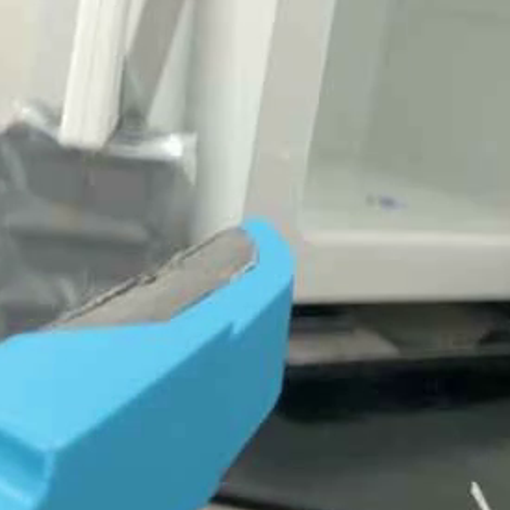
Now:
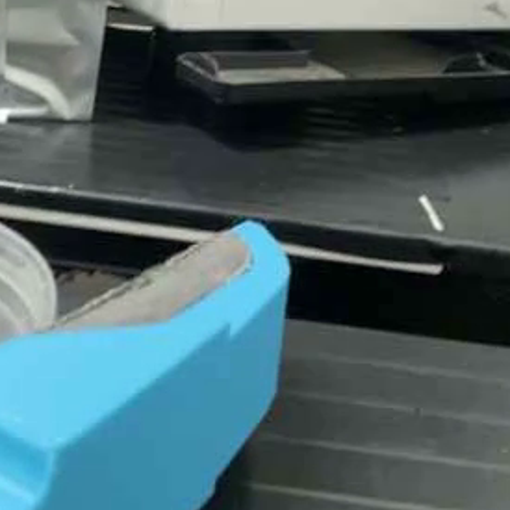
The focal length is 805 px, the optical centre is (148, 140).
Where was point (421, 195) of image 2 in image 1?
[473, 484]
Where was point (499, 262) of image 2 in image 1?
out of view
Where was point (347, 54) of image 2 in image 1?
[390, 318]
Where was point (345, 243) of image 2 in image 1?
out of view
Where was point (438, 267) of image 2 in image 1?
out of view
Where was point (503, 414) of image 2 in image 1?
out of view
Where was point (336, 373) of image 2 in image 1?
out of view
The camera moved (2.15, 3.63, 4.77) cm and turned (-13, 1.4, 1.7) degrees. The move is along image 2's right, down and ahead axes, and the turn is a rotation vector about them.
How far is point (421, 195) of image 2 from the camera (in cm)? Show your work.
Match in image 1: (473, 484)
Lens distortion: too large to triangulate
Estimated depth ≈ 30.9 cm
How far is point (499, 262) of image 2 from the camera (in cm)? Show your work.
Match in image 1: out of view, so can't triangulate
Estimated depth ≈ 27.4 cm
